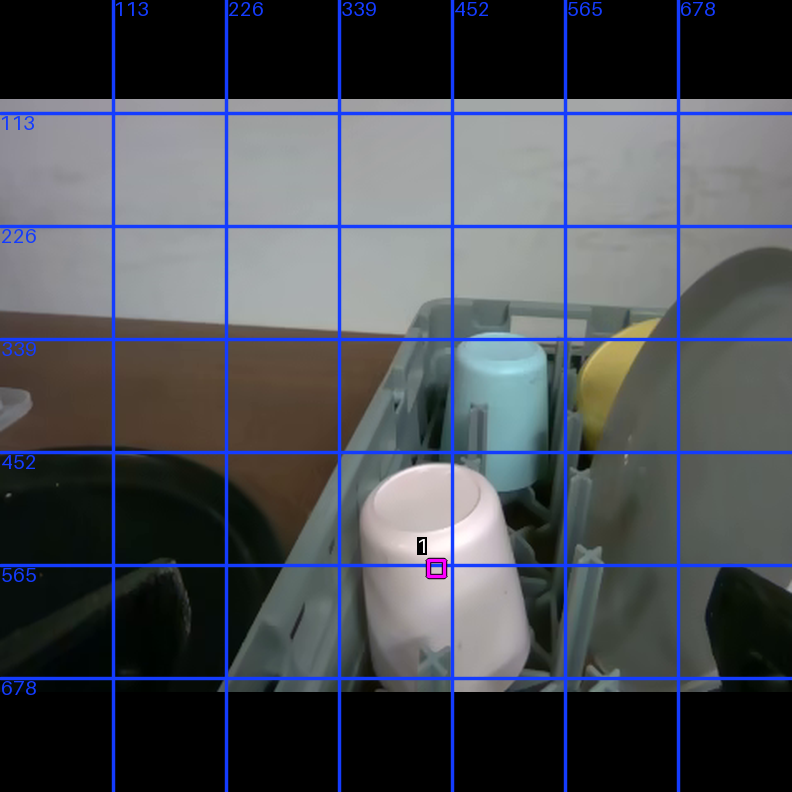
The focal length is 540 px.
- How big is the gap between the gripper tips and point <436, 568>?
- 0.107 metres
